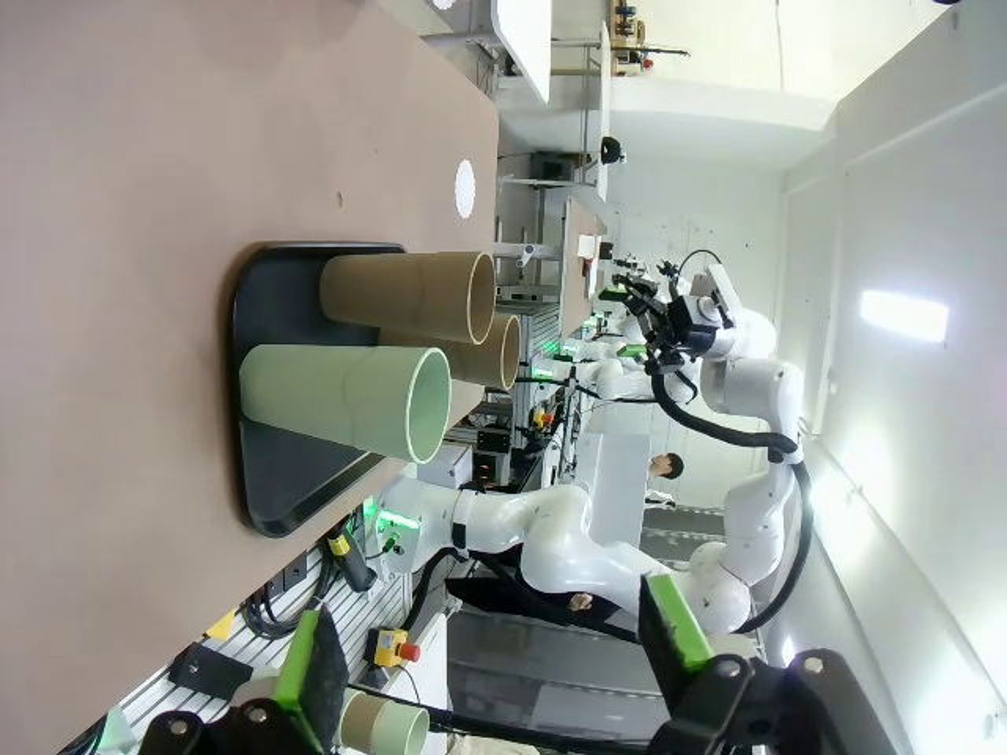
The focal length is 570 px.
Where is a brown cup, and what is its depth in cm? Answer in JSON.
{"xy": [420, 294], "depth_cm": 48.2}
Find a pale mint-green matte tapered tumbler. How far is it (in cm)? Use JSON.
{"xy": [379, 400], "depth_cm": 37.8}
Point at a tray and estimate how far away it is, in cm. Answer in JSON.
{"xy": [291, 472], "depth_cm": 52.0}
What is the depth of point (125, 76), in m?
0.261
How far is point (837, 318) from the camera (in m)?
3.471
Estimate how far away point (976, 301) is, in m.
1.932
